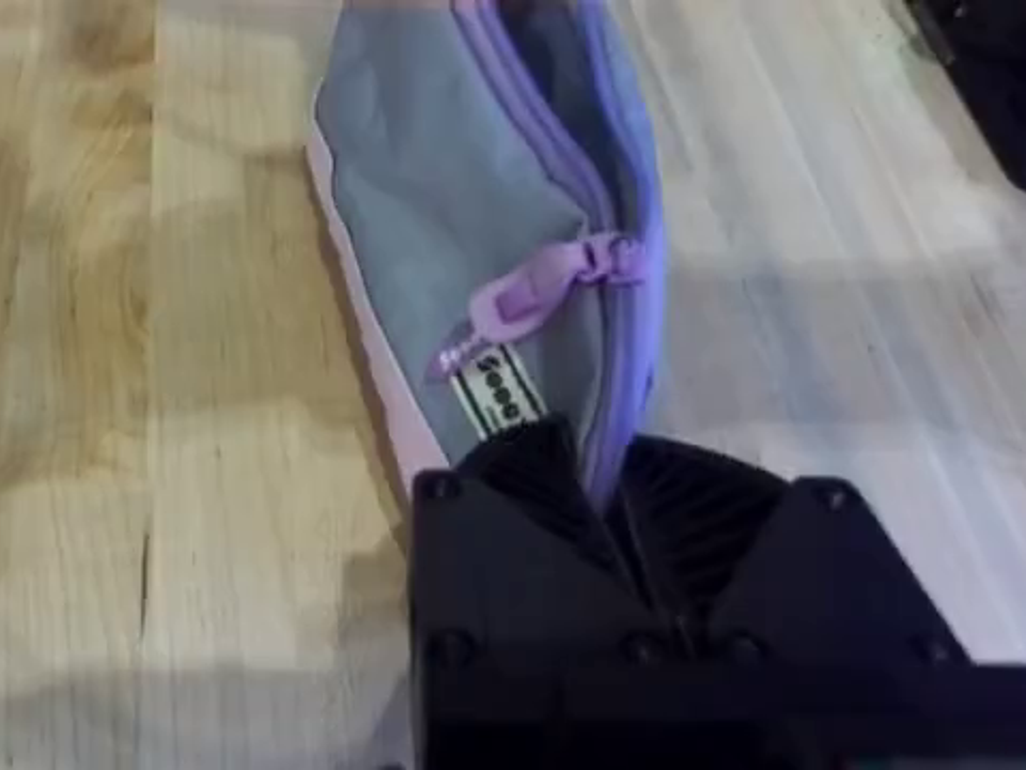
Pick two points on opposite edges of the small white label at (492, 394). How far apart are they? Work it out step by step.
Actual size: about 1.8 cm
Opposite edges: (465, 409), (527, 376)
Apparent size = sqrt((527 - 465)^2 + (409 - 376)^2) = 70 px
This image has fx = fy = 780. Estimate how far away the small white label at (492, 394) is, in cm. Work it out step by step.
Depth = focal length * actual size / apparent size = 780 * 1.8 / 70 = 20.1 cm
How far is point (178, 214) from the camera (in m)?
0.297
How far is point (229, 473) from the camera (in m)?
0.252
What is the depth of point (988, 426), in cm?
29.6
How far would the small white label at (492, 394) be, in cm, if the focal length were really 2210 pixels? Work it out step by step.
Depth = focal length * actual size / apparent size = 2210 * 1.8 / 70 = 56.8 cm
